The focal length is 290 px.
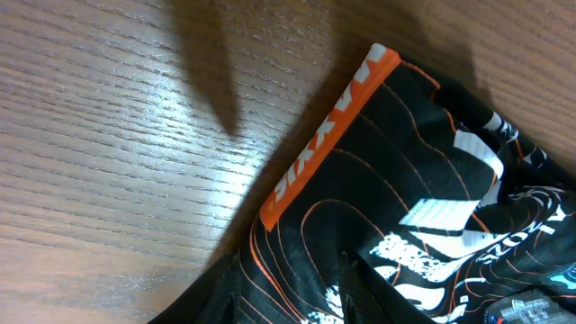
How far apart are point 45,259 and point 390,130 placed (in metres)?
0.16

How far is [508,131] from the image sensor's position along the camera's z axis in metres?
0.12

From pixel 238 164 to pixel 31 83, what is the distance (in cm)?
7.2

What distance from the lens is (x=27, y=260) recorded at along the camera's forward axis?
0.433 feet

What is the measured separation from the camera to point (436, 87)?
0.11 meters

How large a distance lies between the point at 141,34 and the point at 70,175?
6.4 centimetres

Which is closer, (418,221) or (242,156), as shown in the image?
(418,221)

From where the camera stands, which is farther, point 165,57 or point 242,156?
point 242,156

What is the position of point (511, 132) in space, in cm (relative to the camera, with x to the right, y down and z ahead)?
(9.5, -1.3, 12.5)

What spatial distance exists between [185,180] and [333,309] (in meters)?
0.07

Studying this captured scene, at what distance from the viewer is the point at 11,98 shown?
0.09 m

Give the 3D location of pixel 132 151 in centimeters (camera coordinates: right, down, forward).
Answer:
(-6.0, -0.4, 11.0)

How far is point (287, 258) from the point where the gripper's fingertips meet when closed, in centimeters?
0.7

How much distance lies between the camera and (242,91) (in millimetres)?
103

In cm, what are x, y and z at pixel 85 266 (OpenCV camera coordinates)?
(-9.8, 5.0, 13.9)

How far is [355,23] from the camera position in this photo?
96 mm

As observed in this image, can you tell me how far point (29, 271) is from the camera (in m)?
0.14

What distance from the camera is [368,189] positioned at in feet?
0.29

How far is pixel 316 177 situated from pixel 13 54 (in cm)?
10.0

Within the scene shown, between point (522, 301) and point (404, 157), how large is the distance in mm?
133

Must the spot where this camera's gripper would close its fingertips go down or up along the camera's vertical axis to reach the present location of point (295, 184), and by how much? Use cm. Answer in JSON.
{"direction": "up", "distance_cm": 2.6}

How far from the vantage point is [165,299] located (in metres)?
0.16

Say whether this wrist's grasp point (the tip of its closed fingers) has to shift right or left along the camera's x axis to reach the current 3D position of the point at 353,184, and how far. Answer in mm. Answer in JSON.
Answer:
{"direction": "right", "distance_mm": 21}

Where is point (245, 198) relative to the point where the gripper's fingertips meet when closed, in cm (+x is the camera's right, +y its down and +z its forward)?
(-1.9, -1.8, 3.5)
